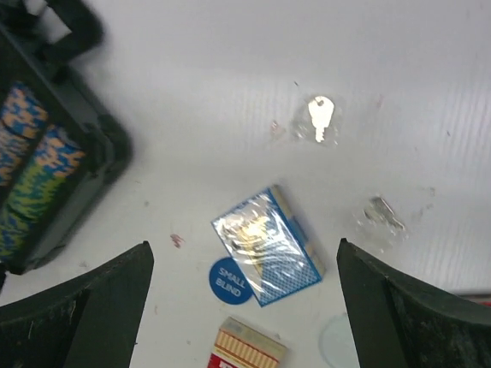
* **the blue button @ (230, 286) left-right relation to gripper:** left
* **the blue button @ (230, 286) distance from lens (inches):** 13.1
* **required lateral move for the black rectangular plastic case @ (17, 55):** left
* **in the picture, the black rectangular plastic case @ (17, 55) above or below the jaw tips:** above
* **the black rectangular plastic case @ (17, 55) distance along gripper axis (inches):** 8.7
